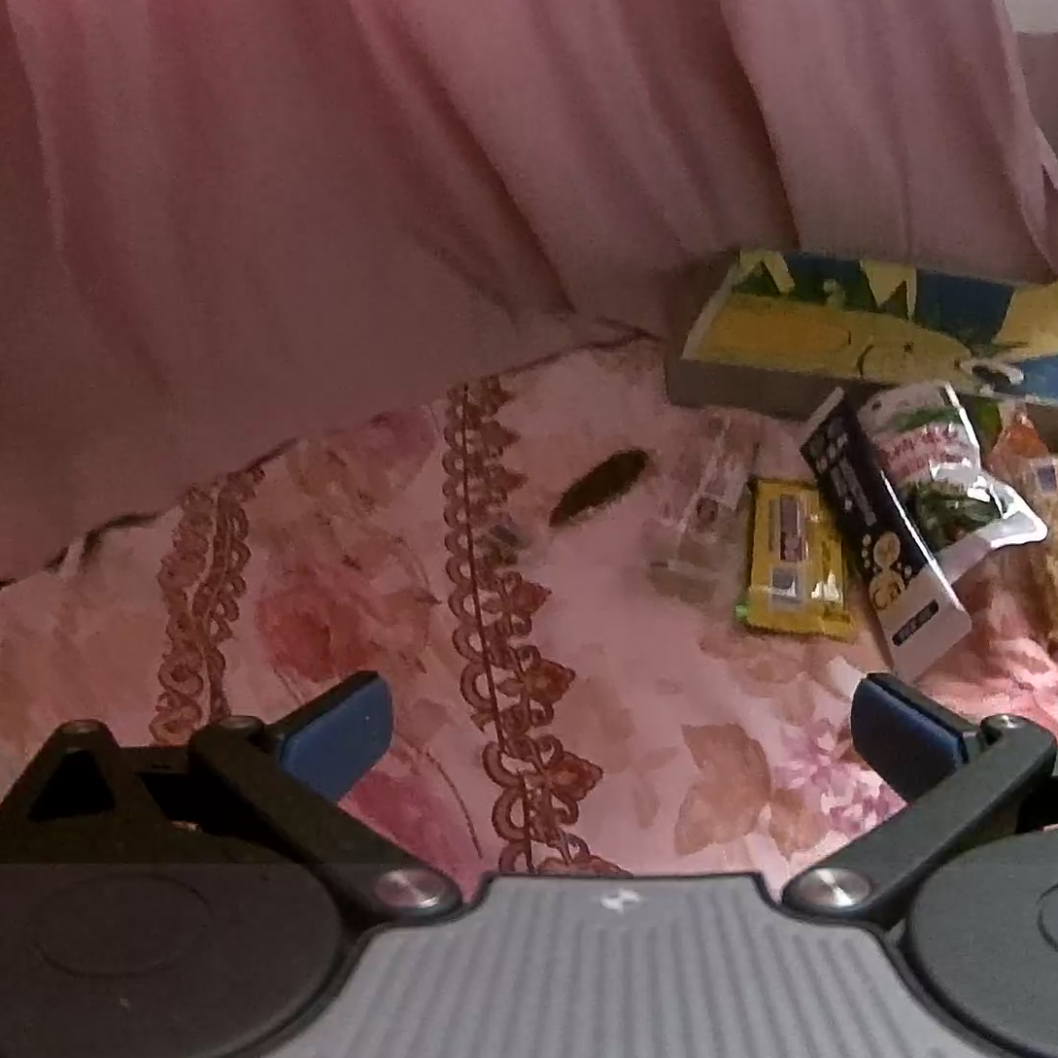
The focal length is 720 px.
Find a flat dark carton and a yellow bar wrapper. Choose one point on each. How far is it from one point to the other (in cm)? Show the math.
Flat dark carton: at (885, 540), depth ~ 33.2 cm
Yellow bar wrapper: at (788, 560), depth ~ 34.7 cm
Difference across the image ~ 4.6 cm
Depth difference = 34.7 - 33.2 = 1.5 cm
Total distance = sqrt(difference across the image**2 + depth difference**2) = sqrt(4.6**2 + 1.5**2) = 4.8 cm
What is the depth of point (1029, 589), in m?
0.330
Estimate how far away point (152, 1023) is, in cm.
3.5
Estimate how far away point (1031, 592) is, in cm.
32.8
